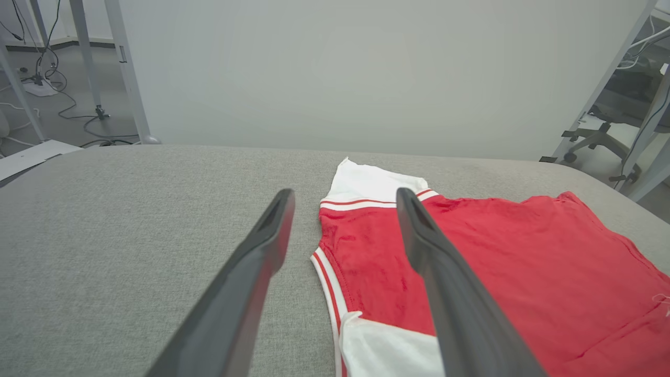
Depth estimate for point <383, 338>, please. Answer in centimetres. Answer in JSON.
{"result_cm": 17.6}

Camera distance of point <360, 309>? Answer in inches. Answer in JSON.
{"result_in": 8.0}

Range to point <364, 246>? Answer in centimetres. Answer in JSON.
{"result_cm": 25.5}

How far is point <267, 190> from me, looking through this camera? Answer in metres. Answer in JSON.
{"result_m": 0.309}

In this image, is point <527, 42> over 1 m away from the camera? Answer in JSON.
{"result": false}

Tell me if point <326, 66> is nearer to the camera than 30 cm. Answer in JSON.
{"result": false}

